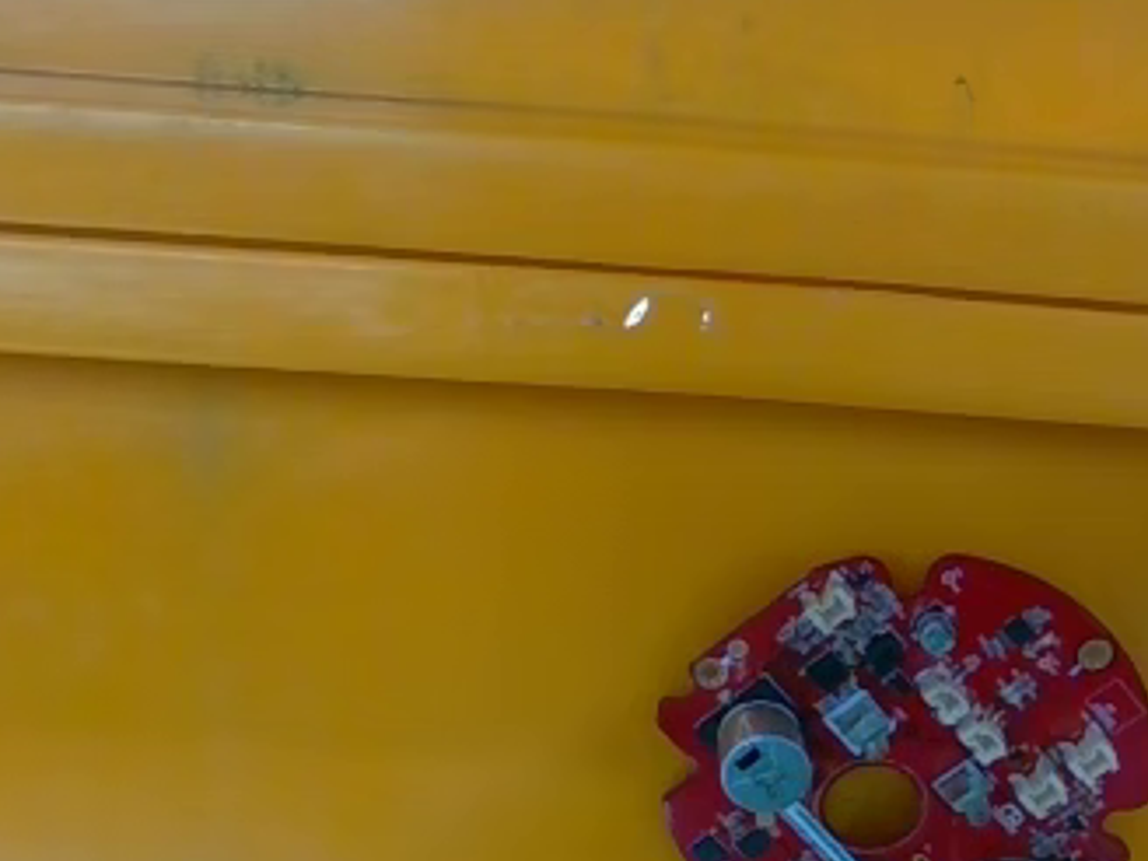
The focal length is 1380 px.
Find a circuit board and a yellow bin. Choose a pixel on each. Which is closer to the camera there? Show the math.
Circuit board: at (1009, 719), depth ≈ 25.3 cm
Yellow bin: at (267, 253), depth ≈ 17.5 cm
Depths: 17.5 < 25.3
Closer to the camera: yellow bin
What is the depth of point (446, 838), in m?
0.274
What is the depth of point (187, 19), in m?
0.224
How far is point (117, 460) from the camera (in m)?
0.246
